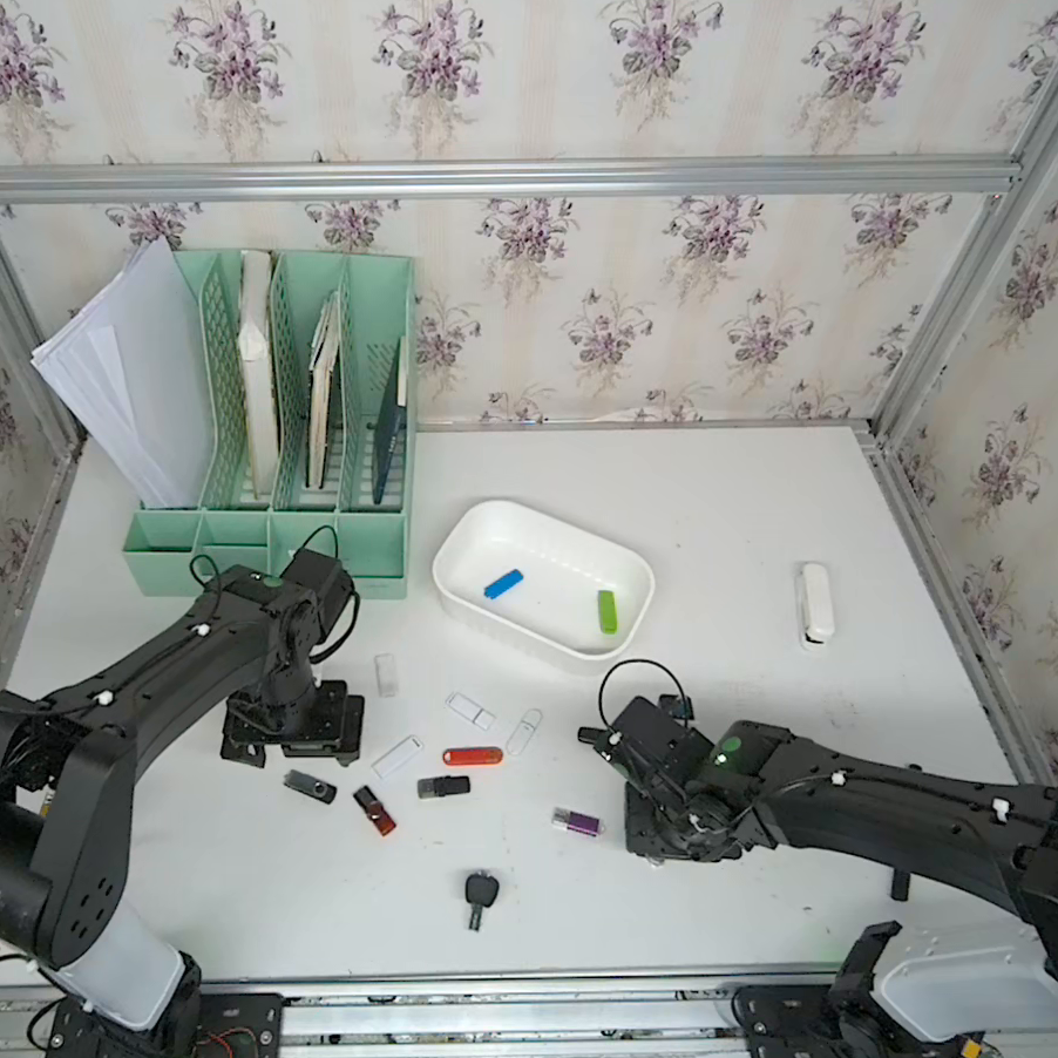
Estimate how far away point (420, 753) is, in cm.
92.2
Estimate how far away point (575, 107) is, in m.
0.943
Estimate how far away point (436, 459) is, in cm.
121.4
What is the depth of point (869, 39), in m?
0.891
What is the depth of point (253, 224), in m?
1.033
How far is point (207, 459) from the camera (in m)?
1.086
